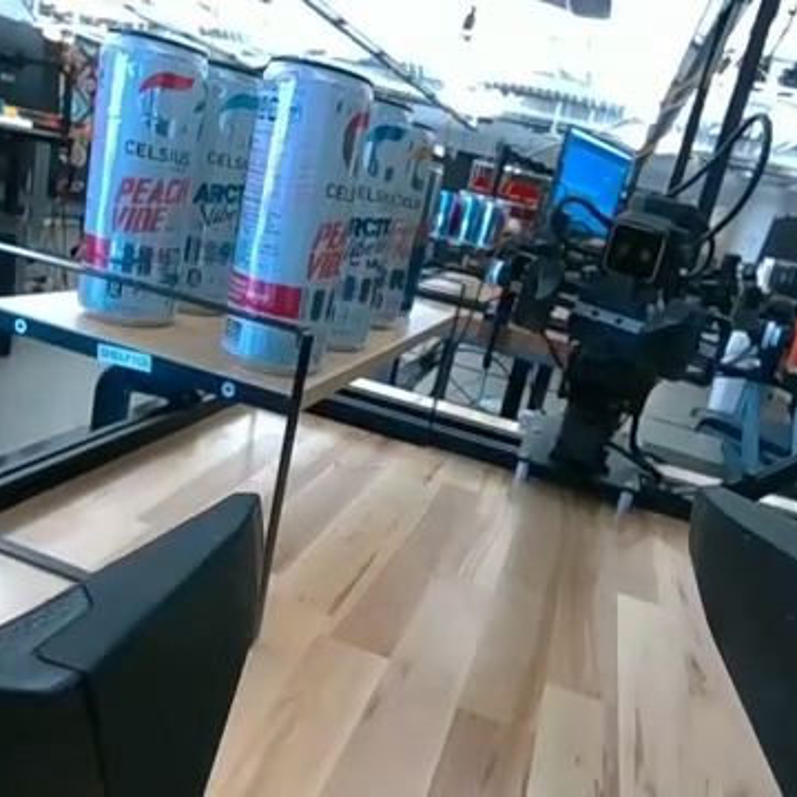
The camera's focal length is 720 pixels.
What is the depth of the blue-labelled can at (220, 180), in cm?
43.0
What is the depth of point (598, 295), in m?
0.583
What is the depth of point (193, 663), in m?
0.080
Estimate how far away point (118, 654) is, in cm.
6.4
